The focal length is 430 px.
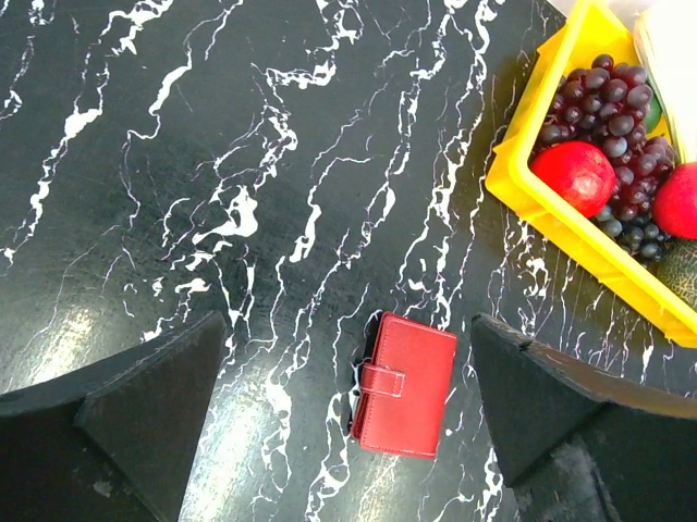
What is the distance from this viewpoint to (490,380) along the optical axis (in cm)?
12.7

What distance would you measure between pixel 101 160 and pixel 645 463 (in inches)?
13.05

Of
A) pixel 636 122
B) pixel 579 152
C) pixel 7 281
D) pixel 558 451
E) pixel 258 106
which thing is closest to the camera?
pixel 558 451

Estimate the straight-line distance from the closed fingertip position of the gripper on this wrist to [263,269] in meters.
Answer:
0.19

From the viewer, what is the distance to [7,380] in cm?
25.5

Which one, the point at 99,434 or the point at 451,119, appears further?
the point at 451,119

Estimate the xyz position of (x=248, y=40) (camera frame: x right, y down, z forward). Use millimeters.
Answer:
(-83, -185, 347)

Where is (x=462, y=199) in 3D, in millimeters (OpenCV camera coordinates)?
(109, -64, 412)

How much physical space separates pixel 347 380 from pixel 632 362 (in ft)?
1.15

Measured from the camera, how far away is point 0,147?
27.0 centimetres

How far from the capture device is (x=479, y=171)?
0.43m

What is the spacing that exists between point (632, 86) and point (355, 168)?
11.07 inches

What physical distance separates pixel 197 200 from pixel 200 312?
3.26 inches

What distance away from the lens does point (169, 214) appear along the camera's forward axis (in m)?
0.30

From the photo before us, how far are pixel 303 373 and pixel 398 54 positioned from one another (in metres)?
0.31

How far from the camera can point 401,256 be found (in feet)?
1.24

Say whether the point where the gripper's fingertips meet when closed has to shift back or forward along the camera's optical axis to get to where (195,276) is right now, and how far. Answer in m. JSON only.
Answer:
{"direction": "forward", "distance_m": 0.157}

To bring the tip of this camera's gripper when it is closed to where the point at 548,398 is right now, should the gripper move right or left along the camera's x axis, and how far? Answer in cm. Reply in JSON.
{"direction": "right", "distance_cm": 4.4}

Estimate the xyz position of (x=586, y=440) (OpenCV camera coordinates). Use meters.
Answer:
(0.042, 0.032, 0.076)

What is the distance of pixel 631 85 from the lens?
0.40 meters

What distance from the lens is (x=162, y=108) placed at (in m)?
0.31

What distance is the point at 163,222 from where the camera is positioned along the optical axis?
0.30 m

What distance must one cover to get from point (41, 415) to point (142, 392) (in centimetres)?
3.0

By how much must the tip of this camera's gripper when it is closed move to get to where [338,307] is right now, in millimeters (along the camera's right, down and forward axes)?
(-8, 15, 198)

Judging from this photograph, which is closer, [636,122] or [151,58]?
[151,58]

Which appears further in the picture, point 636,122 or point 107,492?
point 636,122

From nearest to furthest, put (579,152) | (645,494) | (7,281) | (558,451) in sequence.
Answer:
(645,494)
(558,451)
(7,281)
(579,152)
